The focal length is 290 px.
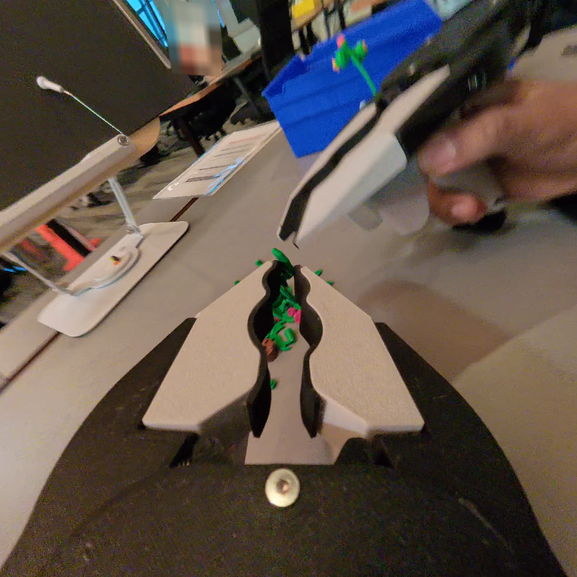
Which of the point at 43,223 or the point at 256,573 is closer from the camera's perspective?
the point at 256,573

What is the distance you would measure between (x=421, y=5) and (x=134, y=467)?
0.64 meters

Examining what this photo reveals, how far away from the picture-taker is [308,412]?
0.254 feet

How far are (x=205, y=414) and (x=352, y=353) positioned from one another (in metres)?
0.04

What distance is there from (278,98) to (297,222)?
1.066 ft

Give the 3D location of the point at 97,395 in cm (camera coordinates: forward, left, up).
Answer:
(26.6, 17.9, -10.1)

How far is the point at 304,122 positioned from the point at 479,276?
1.121 feet

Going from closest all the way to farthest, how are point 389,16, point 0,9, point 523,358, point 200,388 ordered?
1. point 200,388
2. point 523,358
3. point 0,9
4. point 389,16

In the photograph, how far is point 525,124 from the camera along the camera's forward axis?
0.14 meters

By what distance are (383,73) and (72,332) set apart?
502 mm

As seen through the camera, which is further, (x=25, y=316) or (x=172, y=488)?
(x=25, y=316)

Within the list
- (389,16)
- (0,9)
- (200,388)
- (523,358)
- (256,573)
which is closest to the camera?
(256,573)

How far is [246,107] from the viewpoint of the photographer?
6.984 ft

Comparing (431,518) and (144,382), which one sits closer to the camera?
(431,518)

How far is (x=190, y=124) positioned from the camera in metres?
2.38

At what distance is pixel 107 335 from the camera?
33.0 cm

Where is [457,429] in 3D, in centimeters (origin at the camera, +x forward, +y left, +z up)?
(6.3, -3.7, -3.1)

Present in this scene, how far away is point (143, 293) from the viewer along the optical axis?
0.36 meters

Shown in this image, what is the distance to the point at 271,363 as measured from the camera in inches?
8.61

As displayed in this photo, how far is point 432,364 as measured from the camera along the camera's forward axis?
17.5cm

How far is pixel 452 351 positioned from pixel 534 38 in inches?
7.24

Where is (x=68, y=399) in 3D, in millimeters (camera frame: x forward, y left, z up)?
(278, 216, -109)

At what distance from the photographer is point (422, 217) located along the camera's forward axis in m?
0.16
